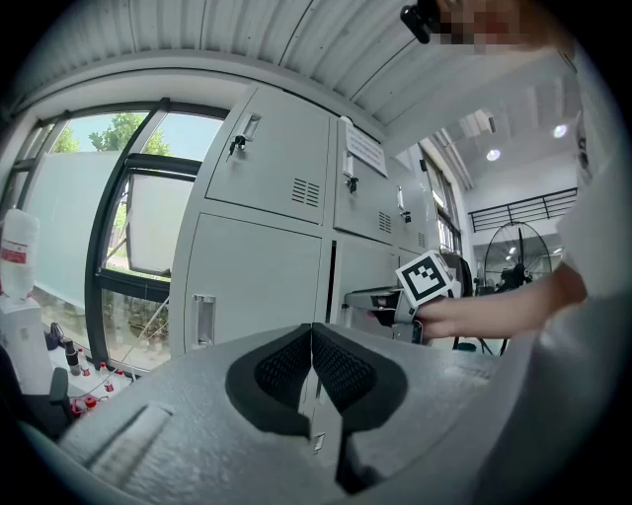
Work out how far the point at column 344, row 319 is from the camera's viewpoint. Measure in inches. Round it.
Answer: around 14 in
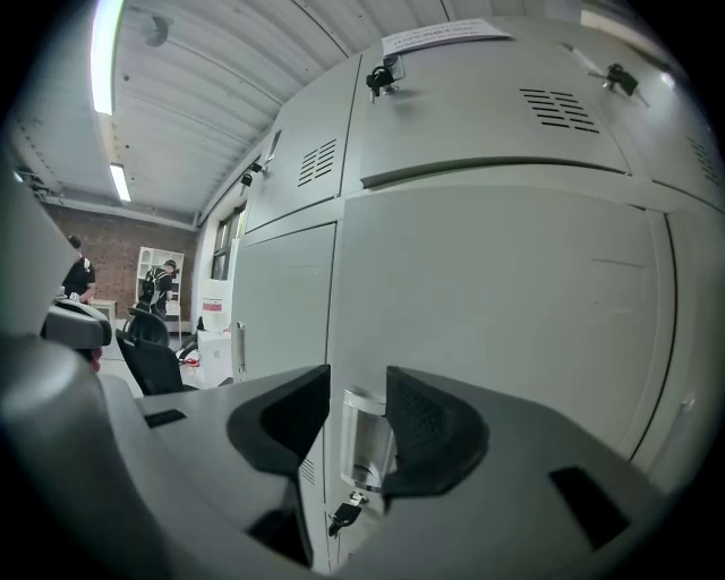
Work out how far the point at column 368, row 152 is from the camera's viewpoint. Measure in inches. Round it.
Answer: around 6 in
